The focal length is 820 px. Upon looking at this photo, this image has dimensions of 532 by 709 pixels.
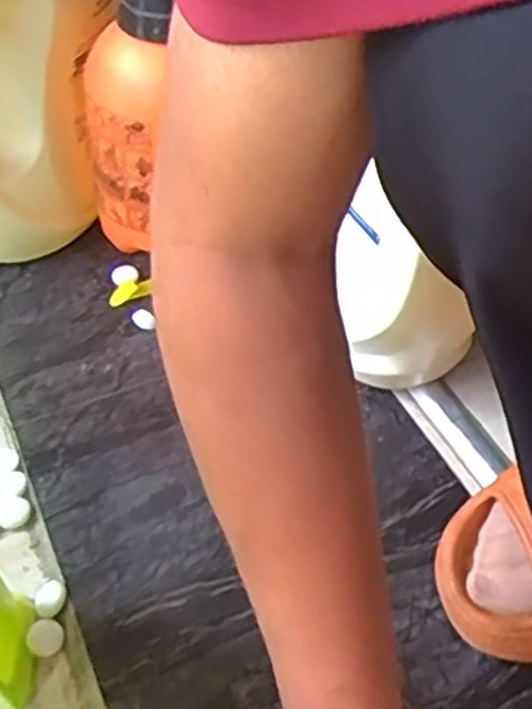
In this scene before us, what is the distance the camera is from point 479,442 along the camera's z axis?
571mm

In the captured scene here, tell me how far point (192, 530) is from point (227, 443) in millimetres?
265

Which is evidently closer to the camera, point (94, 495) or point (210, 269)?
point (210, 269)

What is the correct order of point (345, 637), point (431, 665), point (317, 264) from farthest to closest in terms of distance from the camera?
point (431, 665)
point (345, 637)
point (317, 264)

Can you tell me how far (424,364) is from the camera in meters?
0.576

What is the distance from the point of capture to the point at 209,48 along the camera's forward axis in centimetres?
19.2

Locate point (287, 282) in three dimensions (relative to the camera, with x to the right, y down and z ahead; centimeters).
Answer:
(0.7, -2.3, 25.9)

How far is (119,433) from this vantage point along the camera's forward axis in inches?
22.98

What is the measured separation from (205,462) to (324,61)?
0.506ft

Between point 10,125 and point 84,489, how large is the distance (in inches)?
11.06

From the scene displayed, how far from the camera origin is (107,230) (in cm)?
69.0

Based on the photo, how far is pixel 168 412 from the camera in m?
0.595

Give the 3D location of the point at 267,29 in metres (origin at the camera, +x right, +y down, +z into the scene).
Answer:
(0.000, -0.069, 0.170)

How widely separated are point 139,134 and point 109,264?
0.147 m

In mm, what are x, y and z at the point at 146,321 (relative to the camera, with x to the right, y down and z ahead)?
(-91, -26, 642)

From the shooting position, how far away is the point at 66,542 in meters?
0.526

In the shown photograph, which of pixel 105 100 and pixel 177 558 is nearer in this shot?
pixel 177 558

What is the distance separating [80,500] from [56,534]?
0.026 meters

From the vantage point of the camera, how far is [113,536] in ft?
1.733

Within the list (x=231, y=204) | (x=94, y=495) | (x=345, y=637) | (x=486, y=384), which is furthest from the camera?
(x=486, y=384)

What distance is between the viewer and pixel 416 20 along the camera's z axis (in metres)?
0.145

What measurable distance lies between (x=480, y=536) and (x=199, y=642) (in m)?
0.174
